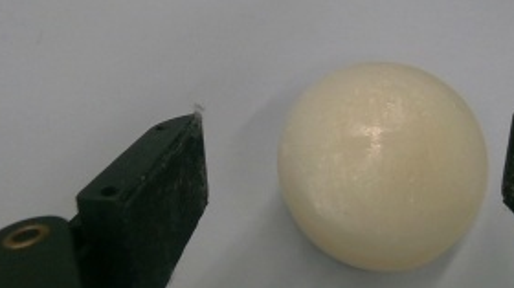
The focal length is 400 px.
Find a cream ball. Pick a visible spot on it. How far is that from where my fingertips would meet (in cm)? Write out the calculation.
Where the fingertips would meet: at (348, 140), depth ~ 11.4 cm
Cream ball: at (384, 164), depth ~ 11.6 cm
Ahead = object depth - fingertip depth = 11.6 - 11.4 = 0.2 cm
Right of the fingertips ~ 1.1 cm
Down from the fingertips ~ 0.7 cm
Straight-line distance = sqrt(ahead**2 + right**2 + down**2) = sqrt(0.2**2 + 1.1**2 + 0.7**2) = 1.3 cm
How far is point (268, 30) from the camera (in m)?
0.183
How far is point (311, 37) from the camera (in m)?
0.181
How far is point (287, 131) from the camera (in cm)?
12.6
